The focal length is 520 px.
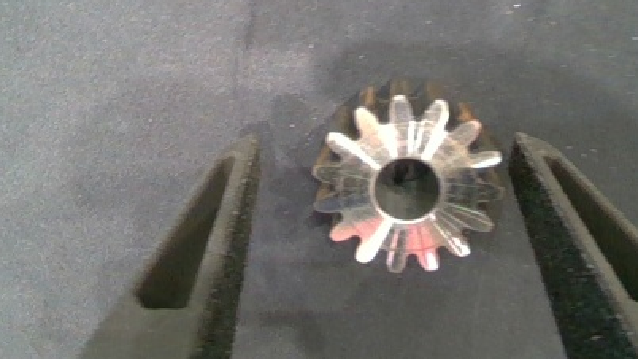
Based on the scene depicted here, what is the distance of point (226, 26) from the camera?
129mm

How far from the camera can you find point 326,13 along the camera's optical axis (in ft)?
0.408

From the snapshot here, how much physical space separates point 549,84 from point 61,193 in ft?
0.452

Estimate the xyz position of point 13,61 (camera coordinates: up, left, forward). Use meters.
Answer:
(0.032, 0.082, 0.140)

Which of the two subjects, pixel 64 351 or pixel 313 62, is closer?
pixel 313 62

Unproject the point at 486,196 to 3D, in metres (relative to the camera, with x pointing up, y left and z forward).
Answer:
(-0.004, -0.039, 0.118)

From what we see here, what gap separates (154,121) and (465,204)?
0.084 meters

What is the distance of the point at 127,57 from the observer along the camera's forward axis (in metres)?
0.135

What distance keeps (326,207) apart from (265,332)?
0.193ft

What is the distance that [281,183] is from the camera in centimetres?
14.2

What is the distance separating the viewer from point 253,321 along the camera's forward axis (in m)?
0.161

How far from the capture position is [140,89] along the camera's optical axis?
0.138 metres

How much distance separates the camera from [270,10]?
0.126m

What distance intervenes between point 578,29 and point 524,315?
80 mm

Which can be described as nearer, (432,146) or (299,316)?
(432,146)

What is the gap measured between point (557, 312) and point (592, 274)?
1.8cm

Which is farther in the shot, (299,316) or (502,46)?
(299,316)

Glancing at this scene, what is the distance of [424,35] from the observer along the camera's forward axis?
123mm

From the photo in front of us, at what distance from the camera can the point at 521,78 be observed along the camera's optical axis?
0.404ft

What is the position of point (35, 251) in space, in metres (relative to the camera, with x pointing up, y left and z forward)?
(-0.022, 0.088, 0.162)

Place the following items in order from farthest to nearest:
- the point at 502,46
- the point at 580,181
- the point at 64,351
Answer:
the point at 64,351, the point at 502,46, the point at 580,181

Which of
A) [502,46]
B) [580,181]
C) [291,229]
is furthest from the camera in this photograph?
[291,229]

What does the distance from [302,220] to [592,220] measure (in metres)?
0.075
